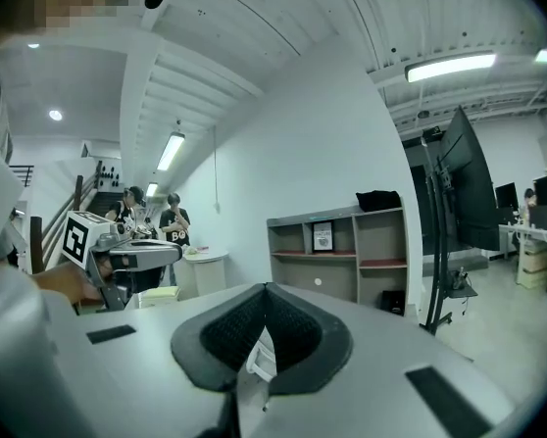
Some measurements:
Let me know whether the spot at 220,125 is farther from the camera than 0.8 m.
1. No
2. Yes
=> 2
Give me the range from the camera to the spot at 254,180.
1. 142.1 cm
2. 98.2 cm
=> 1
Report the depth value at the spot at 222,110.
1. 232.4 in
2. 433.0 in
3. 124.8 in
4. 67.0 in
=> 4
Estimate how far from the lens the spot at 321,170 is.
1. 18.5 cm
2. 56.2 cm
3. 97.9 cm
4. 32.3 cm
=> 3
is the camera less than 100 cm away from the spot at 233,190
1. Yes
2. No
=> 2
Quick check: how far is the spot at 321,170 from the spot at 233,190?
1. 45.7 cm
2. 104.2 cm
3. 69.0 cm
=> 2
